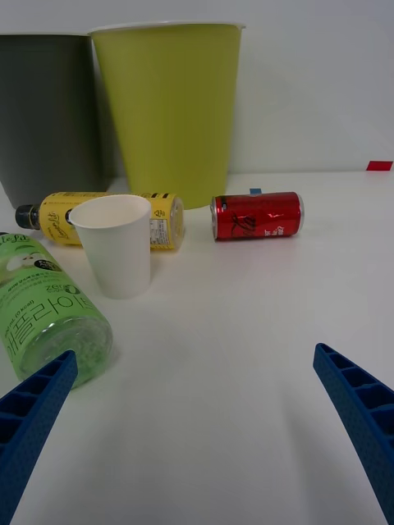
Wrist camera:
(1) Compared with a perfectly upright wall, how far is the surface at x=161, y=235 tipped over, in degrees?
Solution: 5 deg
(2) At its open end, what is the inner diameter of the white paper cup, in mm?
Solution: 64 mm
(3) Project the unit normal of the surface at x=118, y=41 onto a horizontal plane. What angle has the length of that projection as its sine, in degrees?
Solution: 75 deg
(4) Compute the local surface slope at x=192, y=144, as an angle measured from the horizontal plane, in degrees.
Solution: 85 deg
